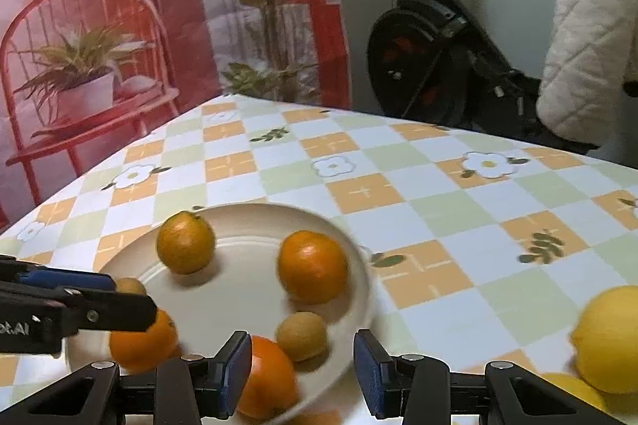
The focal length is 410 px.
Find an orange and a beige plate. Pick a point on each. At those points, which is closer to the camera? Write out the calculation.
Orange: pixel (313, 265), depth ≈ 23.0 cm
Beige plate: pixel (237, 292), depth ≈ 27.2 cm
Compare the depths: 23.0 < 27.2
Closer to the camera: orange
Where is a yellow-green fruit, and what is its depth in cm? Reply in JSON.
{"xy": [626, 334], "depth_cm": 14.6}
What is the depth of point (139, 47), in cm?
83.0
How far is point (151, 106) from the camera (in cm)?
92.4
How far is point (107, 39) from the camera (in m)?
0.778
